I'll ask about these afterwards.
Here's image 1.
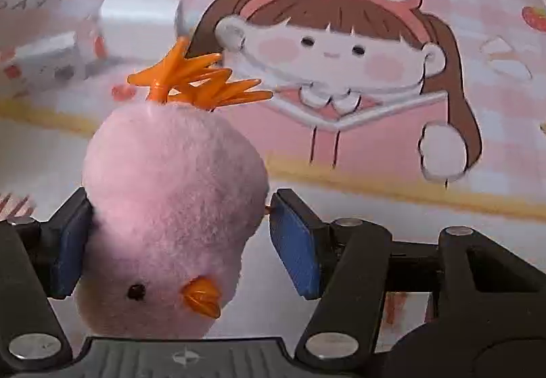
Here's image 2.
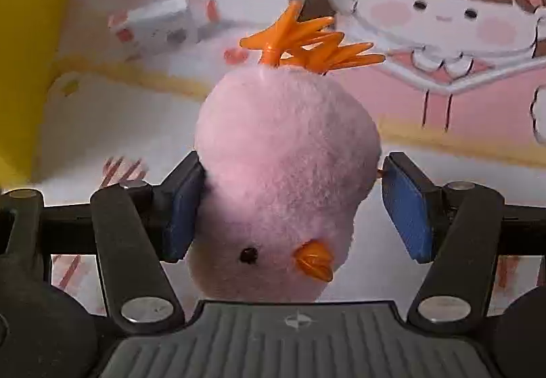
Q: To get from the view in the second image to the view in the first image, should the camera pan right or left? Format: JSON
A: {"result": "right"}
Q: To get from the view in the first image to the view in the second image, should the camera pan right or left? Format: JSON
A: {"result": "left"}
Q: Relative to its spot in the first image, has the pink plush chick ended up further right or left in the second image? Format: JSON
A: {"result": "right"}
